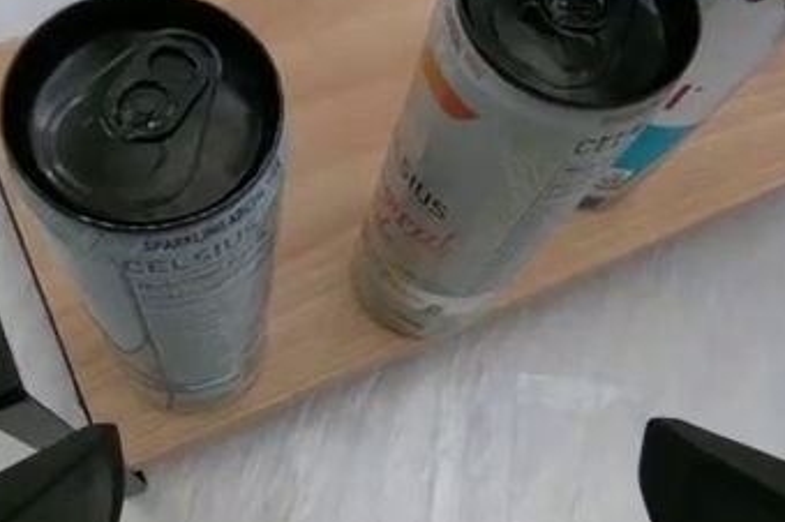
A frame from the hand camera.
depth reading for the can at <562, 33>	6.3 inches.
Wrist camera up/down from the gripper's centerline toward the can at <562, 33>	Up.
the can at <562, 33> horizontal side vs hand	Right.
